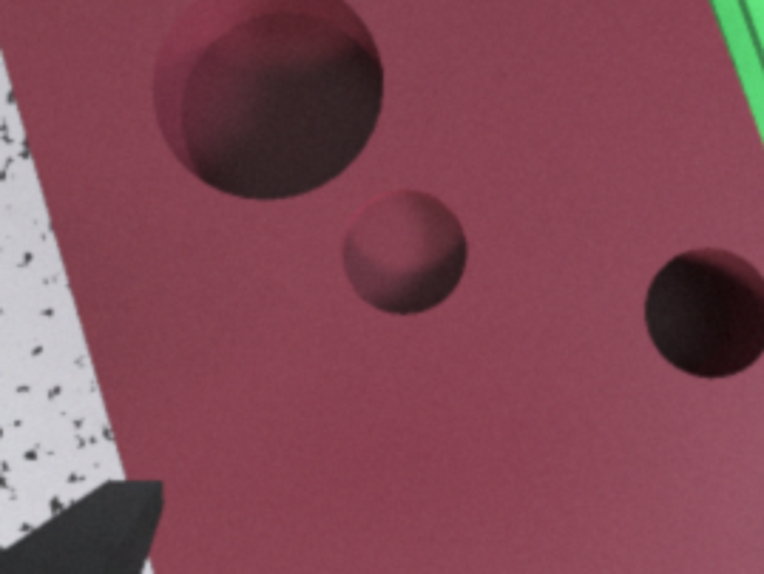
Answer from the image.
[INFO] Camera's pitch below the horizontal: 87 degrees
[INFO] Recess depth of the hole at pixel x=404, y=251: 0.7cm
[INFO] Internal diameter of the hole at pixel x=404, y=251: 2.6cm
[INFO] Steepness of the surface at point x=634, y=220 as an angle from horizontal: 0 degrees
